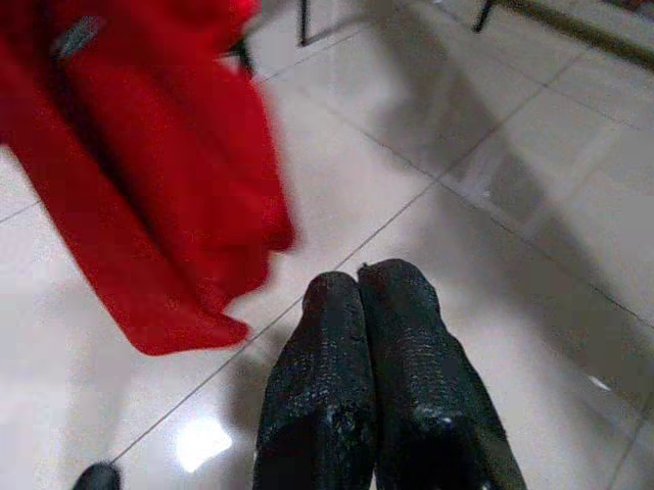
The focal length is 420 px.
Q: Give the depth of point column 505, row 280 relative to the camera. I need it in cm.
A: Roughly 80.9 cm.
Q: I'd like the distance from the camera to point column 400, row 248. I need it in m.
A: Looks like 0.823 m.
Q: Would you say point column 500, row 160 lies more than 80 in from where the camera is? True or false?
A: False.
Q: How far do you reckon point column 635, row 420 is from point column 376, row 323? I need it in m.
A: Around 0.835 m.
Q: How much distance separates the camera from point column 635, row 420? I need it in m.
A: The depth is 0.671 m.
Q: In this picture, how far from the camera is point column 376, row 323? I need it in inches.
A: Its depth is about 2.9 in.
